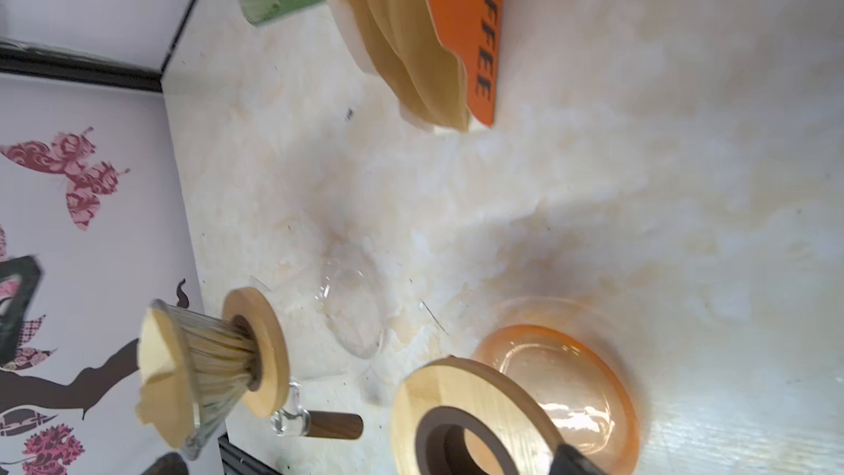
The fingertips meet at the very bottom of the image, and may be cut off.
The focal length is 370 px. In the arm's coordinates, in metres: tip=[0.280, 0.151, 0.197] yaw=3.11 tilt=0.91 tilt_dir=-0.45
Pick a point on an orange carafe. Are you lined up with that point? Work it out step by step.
Orange carafe: at (566, 395)
Where the gripper would land if lowered straight down: (602, 319)
Gap right in the image ≈ -0.016 m
Gap up in the image ≈ -0.052 m
Image right, in the arm's axes = (cos(yaw), sin(yaw)) = (cos(3.11), sin(3.11)) = (-1.000, 0.032)
Image up, in the arm's axes = (-sin(yaw), cos(yaw)) = (-0.032, -1.000)
Move = gap right * image right + gap up * image up = -0.016 * (-1.000, 0.032) + (-0.052) * (-0.032, -1.000) = (0.018, 0.051) m
Target = tip + move = (0.280, 0.151) + (0.018, 0.051) = (0.298, 0.202) m
Length of the move = sqrt(0.018^2 + 0.051^2) = 0.054 m
Lined up (within 0.02 m)? 0.054 >= 0.02, so no
